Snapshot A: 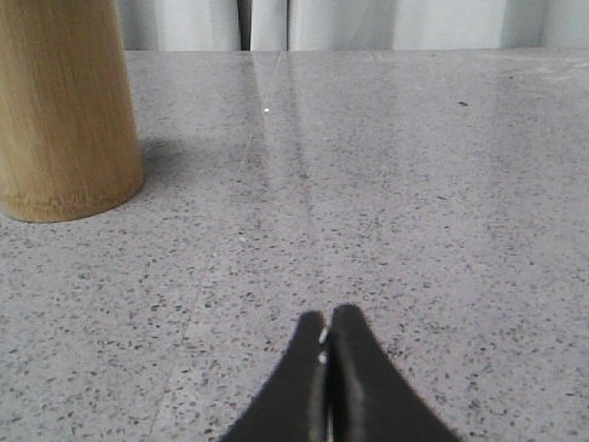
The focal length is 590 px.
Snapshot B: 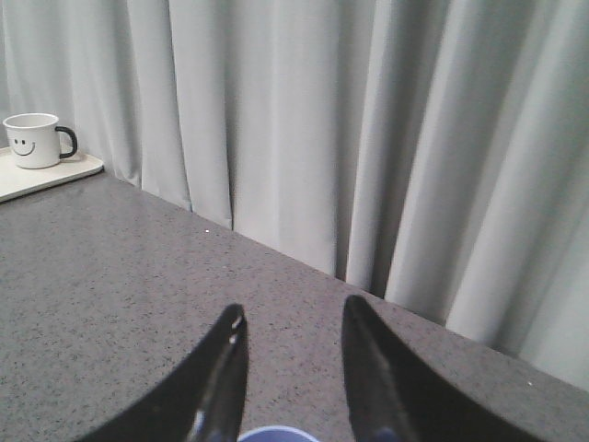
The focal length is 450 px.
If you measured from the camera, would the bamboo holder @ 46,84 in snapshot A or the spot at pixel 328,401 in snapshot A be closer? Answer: Comparing how far the bamboo holder @ 46,84 in snapshot A and the spot at pixel 328,401 in snapshot A are from the camera, the nearer is the spot at pixel 328,401 in snapshot A.
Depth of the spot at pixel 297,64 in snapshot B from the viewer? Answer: Looking through the camera, the spot at pixel 297,64 in snapshot B is about 55.4 cm away.
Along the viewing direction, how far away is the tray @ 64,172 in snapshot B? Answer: As far as I can tell, the tray @ 64,172 in snapshot B is 87.8 cm from the camera.
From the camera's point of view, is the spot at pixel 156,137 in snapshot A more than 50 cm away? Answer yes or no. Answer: No.
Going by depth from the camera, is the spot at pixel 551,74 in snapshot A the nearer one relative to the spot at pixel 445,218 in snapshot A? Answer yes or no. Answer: No.
